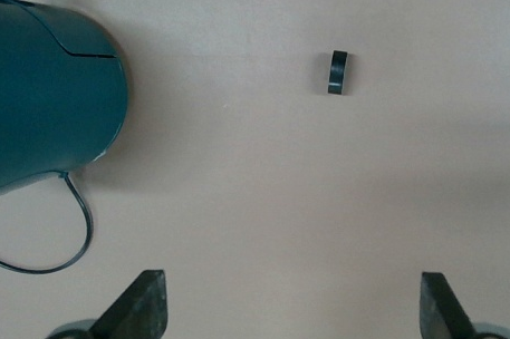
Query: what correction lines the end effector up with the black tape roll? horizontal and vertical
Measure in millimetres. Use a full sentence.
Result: The gripper is lined up with the black tape roll once it moves 36 mm right and 130 mm up.
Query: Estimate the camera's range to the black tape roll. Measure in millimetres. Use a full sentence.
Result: The camera is separated from the black tape roll by 557 mm.
